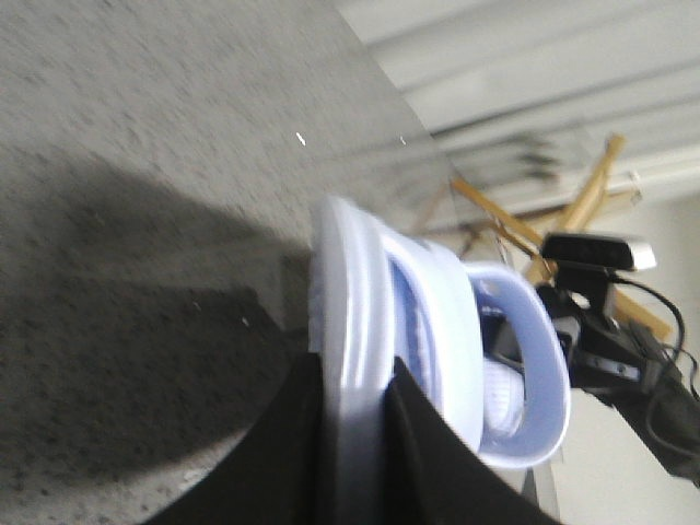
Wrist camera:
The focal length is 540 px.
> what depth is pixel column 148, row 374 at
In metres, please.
0.199 m.
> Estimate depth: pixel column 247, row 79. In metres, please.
0.311 m.
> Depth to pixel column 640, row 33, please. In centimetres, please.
64.4 cm.
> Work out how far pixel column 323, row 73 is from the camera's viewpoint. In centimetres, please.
43.1 cm.
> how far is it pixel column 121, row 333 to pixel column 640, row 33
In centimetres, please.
67.9 cm.
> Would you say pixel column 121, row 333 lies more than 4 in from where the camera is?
Yes.
